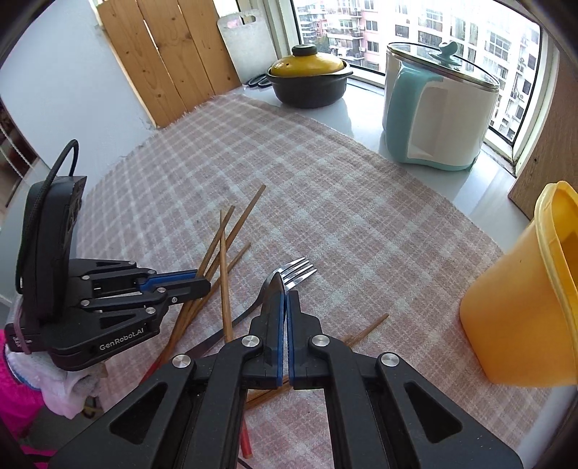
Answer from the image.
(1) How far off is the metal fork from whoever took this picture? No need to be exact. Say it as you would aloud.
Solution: Two hundred eleven millimetres
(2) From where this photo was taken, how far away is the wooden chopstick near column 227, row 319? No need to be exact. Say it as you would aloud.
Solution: One hundred seventy-two millimetres
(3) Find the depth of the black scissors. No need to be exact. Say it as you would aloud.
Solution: Four hundred eighty-eight millimetres
